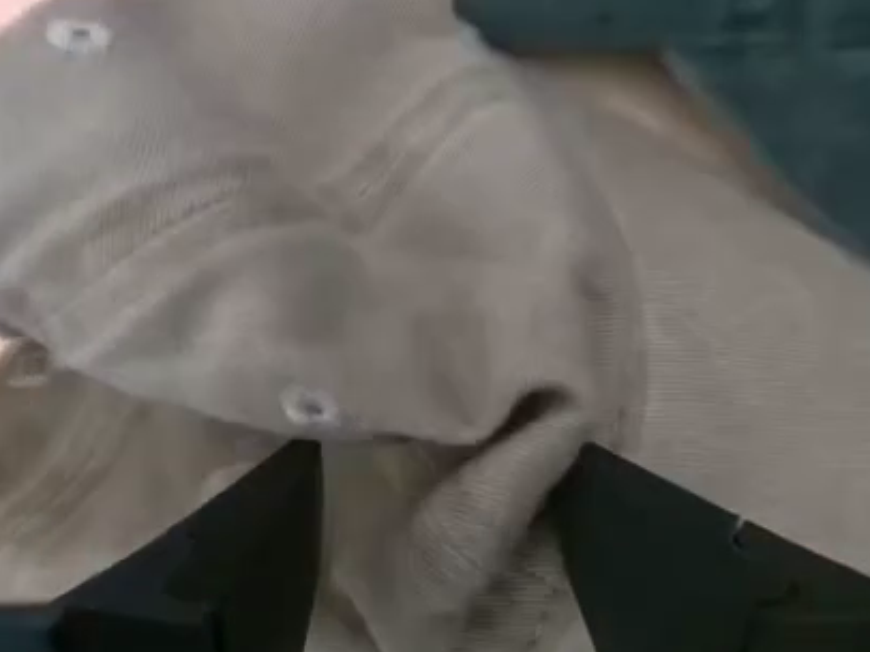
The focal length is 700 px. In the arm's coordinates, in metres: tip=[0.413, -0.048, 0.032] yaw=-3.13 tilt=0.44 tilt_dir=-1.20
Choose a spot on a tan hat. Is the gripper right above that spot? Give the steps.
Tan hat: pixel (318, 230)
Spot straight below the gripper: (443, 472)
Offset right in the picture ≈ -0.021 m
Offset up in the picture ≈ 0.040 m
Picture right, in the arm's axes = (cos(yaw), sin(yaw)) = (cos(-3.13), sin(-3.13)) = (-1.000, -0.012)
Picture up, in the arm's axes = (-sin(yaw), cos(yaw)) = (0.012, -1.000)
Move = offset right × picture right + offset up × picture up = -0.021 × (-1.000, -0.012) + 0.040 × (0.012, -1.000) = (0.021, -0.040) m
New position = tip + move = (0.413, -0.048) + (0.021, -0.040) = (0.434, -0.088) m
Length of the move = √(0.021² + (-0.040)²) = 0.045 m
Lined up (within 0.02 m)? 0.045 ≥ 0.02, so no
